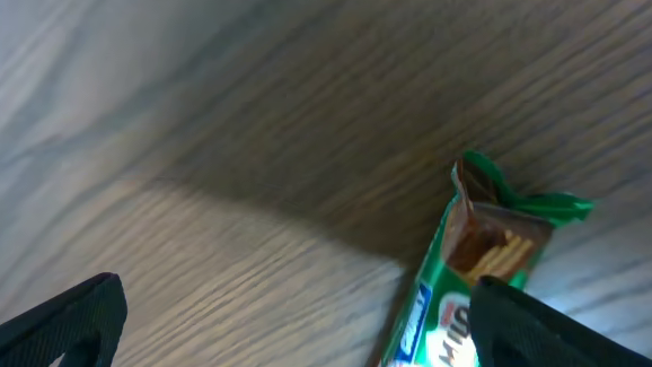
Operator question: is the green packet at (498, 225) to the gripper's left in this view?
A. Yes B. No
B. No

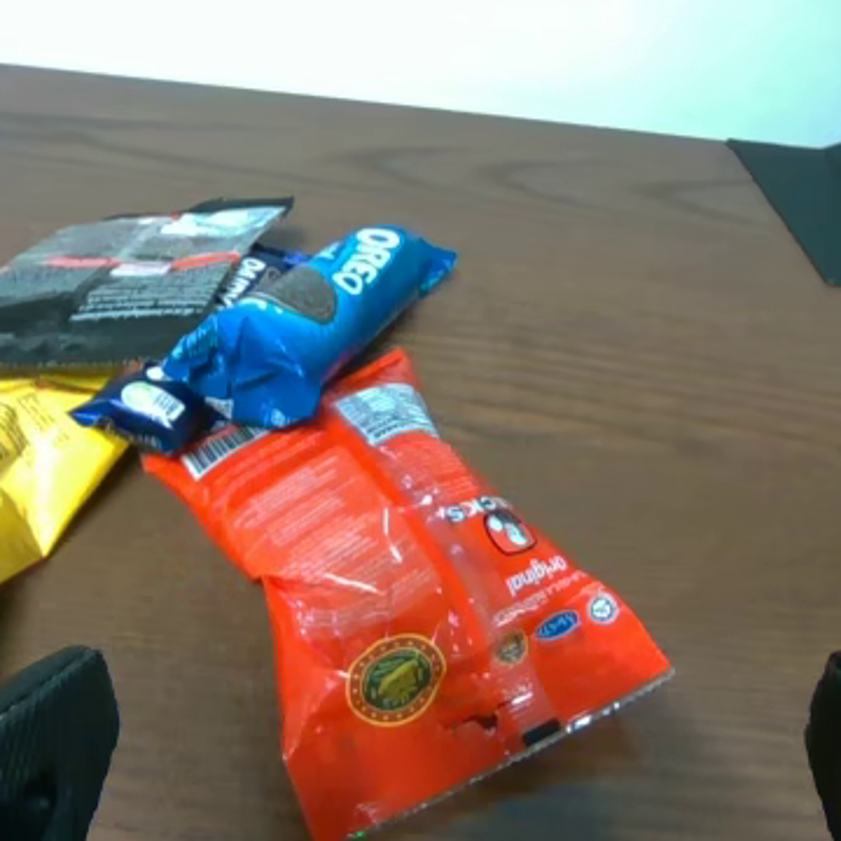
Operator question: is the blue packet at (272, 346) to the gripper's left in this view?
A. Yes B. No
A. Yes

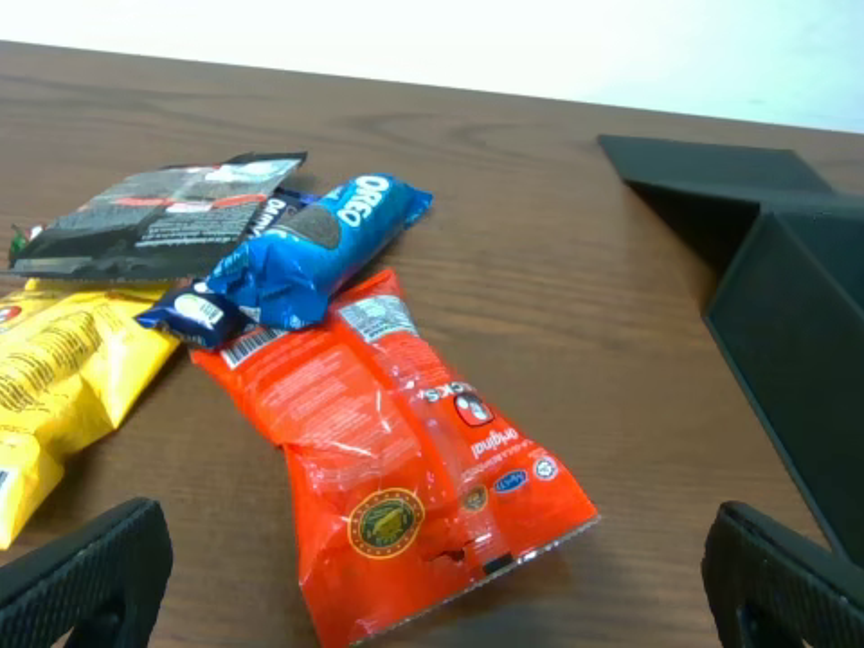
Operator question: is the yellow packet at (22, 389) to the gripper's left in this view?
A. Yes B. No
A. Yes

